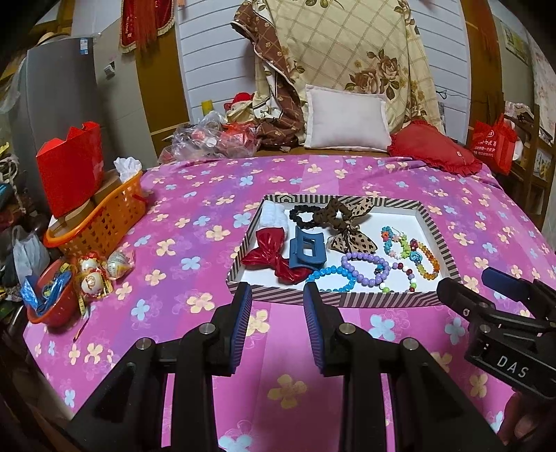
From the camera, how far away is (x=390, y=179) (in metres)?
0.524

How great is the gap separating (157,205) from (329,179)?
0.484 metres

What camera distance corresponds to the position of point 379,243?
33.8 cm

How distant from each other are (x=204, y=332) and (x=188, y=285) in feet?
0.872

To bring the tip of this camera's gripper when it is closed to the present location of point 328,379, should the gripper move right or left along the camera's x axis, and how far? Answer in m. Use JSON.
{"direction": "right", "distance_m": 0.055}

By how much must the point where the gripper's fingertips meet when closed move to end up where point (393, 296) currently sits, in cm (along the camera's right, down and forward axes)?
(13.9, 4.2, 9.3)

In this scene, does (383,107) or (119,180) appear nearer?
(119,180)

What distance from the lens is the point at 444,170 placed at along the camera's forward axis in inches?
22.32

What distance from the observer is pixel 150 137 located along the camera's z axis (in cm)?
117.1

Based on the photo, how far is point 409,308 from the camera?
0.773 feet

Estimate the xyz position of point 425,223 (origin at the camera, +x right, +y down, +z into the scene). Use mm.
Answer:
(281, -19, 337)

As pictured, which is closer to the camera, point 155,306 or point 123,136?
point 155,306

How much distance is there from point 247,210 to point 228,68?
3.235 feet

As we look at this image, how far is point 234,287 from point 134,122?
5.058ft

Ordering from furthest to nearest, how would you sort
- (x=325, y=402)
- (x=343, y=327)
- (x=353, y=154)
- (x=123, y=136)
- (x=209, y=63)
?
1. (x=123, y=136)
2. (x=209, y=63)
3. (x=353, y=154)
4. (x=325, y=402)
5. (x=343, y=327)

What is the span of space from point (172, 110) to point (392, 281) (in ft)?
4.592

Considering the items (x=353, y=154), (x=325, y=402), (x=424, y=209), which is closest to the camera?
(x=325, y=402)

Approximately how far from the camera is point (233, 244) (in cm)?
37.9

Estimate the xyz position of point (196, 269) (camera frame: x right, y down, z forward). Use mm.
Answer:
(-138, 60, 339)

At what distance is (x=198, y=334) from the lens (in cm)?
7.3

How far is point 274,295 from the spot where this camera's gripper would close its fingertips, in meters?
0.136

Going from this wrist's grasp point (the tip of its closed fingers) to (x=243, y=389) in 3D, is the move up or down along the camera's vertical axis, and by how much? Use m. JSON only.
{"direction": "down", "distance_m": 0.135}

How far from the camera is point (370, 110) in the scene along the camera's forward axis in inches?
32.66

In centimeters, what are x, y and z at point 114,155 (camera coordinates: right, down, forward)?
(-105.5, -49.7, 100.5)

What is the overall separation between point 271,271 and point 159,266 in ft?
0.697

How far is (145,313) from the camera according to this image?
268 mm

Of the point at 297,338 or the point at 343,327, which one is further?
the point at 297,338
